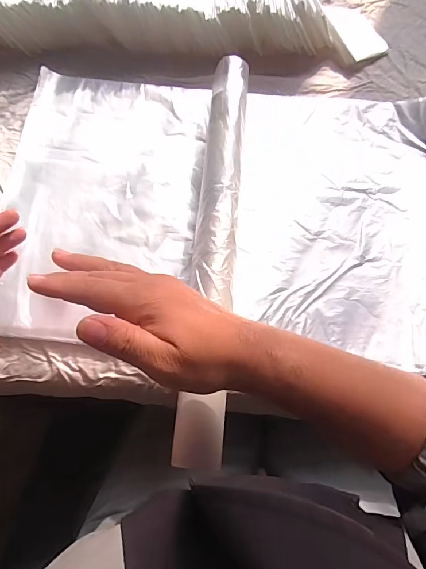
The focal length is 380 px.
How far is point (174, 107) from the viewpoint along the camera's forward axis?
44.1 cm

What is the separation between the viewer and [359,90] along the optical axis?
1.524ft

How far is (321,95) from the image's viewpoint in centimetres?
46.1

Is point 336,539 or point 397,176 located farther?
point 397,176

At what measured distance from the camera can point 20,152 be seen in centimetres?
41.6

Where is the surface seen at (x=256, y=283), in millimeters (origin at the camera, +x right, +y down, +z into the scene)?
(43, -1, 369)

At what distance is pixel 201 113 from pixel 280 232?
17.3cm

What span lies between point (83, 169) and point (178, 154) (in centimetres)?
10.4

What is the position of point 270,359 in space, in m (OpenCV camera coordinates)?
(0.034, 0.044, 0.224)

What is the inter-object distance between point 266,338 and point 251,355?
0.016 m

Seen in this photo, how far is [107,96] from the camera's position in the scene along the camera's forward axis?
44.3 cm

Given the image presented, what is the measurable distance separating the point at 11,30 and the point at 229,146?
0.304 metres

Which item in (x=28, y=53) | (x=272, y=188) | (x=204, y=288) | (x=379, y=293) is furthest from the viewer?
(x=28, y=53)

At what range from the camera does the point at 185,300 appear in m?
0.229

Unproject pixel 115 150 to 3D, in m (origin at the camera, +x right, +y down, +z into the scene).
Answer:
(-0.108, -0.148, 0.417)

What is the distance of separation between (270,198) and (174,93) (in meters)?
0.175

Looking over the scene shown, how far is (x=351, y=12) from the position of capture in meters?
0.510

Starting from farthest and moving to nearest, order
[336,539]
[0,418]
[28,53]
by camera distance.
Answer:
[0,418]
[28,53]
[336,539]

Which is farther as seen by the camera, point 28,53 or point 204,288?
point 28,53

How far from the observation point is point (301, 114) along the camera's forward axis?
0.439 m

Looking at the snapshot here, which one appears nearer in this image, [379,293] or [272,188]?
[379,293]

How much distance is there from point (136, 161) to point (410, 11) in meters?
0.443

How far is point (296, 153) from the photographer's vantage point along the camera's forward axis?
422 mm
